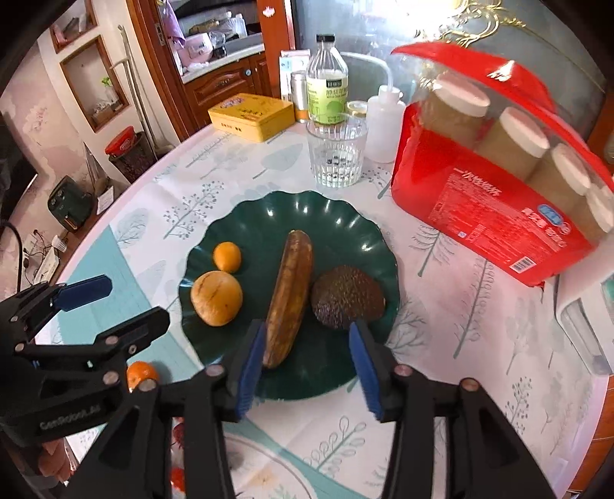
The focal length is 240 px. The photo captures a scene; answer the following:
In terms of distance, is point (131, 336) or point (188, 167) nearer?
point (131, 336)

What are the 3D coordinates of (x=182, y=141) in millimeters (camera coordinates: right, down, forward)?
(-694, -674, 1029)

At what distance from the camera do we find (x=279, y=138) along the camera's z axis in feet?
1.317

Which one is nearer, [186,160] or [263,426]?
[263,426]

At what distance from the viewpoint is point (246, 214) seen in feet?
0.950

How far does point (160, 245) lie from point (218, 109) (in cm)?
33.5

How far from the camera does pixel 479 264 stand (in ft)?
0.845

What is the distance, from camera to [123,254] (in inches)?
11.92

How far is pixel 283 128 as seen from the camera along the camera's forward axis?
16.17 inches

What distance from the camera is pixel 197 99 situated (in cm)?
92.7

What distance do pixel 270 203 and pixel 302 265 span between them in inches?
4.74

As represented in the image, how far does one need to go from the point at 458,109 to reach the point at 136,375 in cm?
40.9

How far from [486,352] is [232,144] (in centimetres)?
53.6

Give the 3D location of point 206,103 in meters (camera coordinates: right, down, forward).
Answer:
(-0.567, -0.893, 0.991)

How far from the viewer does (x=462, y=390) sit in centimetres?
6.1

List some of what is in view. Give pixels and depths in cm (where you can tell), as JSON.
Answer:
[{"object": "bottle", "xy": [327, 86], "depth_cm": 30.6}, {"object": "yellow tin", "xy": [251, 115], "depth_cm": 37.0}, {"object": "yellow round fruit", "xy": [217, 298], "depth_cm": 20.7}, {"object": "avocado", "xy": [347, 298], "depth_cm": 19.4}, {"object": "ribbed glass", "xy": [337, 154]}, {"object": "brown banana", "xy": [288, 296], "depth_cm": 20.1}]

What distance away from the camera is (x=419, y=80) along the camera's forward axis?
0.476 ft

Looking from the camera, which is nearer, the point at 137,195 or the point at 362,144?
the point at 362,144
